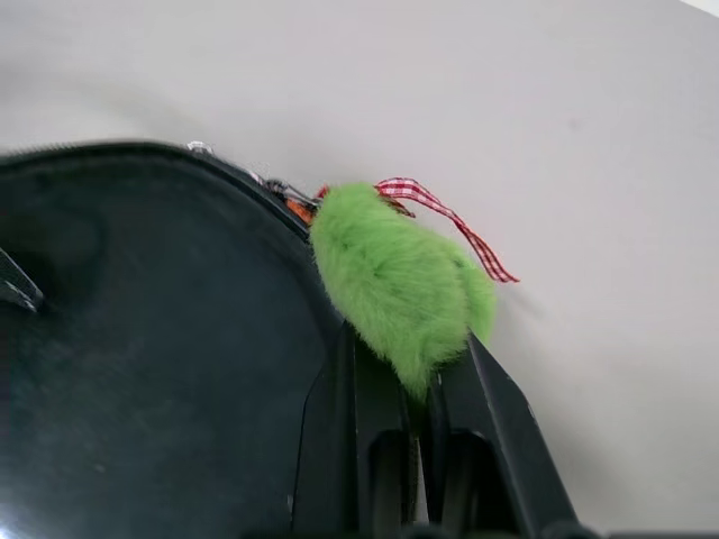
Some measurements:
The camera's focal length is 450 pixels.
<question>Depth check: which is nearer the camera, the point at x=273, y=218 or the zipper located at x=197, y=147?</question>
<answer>The point at x=273, y=218.</answer>
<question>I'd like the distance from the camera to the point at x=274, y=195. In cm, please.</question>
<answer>13.5 cm.</answer>
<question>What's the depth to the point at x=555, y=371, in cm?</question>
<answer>12.6 cm.</answer>
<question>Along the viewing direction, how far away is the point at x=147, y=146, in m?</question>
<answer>0.144 m.</answer>
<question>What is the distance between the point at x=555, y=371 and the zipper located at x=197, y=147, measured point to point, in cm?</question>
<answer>13.3 cm.</answer>
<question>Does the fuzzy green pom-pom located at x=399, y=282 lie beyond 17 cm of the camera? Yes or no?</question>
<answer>No.</answer>
